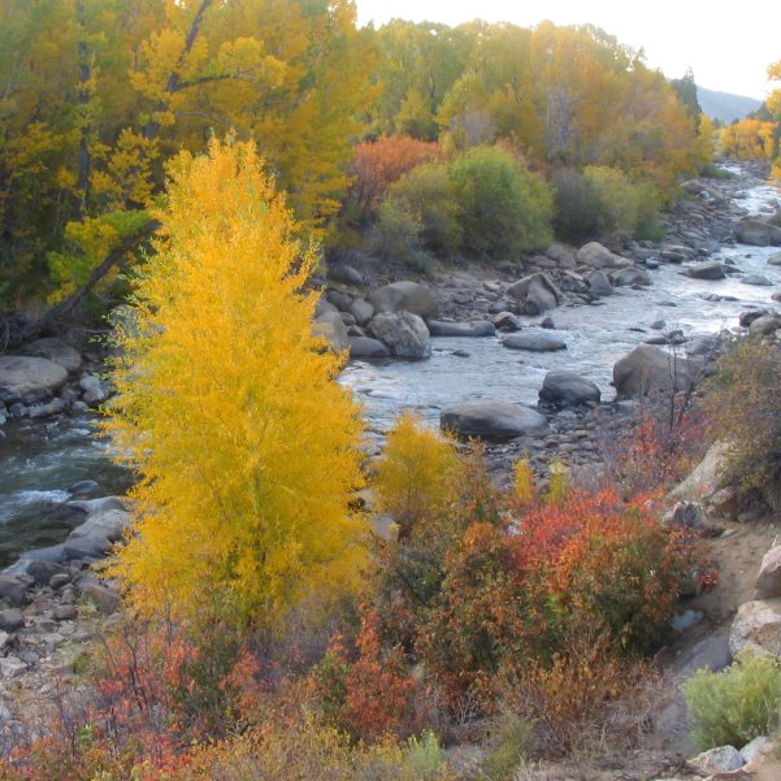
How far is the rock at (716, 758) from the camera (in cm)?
541.8
